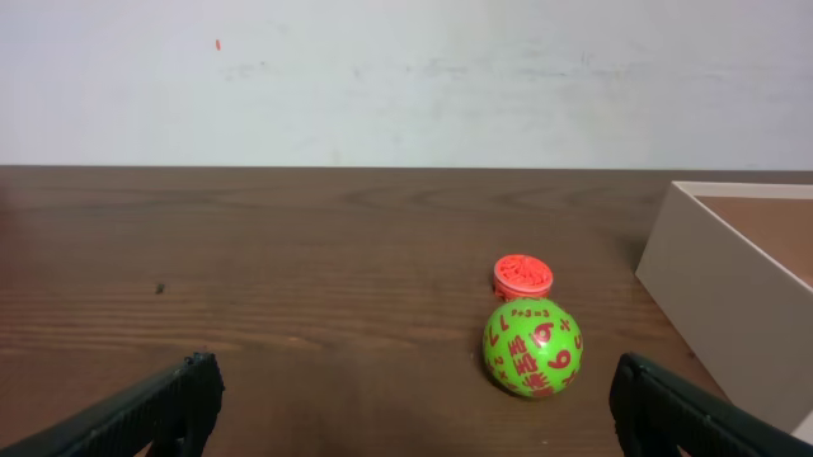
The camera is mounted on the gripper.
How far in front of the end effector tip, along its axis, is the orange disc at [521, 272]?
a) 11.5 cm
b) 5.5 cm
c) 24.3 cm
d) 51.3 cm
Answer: c
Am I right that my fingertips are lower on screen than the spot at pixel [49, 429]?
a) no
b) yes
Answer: a
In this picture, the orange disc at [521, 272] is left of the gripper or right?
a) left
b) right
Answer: b
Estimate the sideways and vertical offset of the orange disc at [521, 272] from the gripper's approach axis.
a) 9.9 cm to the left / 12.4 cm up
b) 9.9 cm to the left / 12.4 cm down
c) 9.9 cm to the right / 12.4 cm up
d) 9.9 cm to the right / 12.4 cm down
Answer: d
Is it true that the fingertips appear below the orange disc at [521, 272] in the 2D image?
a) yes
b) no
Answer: a
